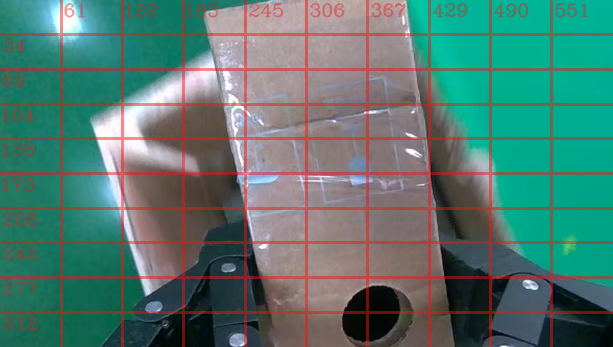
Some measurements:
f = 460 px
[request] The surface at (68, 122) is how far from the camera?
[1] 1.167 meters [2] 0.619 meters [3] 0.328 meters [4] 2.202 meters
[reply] 2
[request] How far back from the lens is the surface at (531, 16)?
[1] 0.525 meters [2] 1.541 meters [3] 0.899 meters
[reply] 1
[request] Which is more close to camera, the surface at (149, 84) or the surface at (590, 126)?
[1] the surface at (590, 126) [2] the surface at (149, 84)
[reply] 1
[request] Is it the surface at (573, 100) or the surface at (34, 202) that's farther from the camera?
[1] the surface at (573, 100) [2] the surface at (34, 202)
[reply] 2
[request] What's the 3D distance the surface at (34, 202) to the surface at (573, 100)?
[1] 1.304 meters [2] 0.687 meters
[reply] 2
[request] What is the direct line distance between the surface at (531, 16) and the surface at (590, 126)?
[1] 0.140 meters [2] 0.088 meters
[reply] 1
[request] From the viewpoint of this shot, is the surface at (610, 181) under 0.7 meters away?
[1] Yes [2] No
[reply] 1
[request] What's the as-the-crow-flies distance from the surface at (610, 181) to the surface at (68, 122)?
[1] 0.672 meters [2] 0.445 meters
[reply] 1
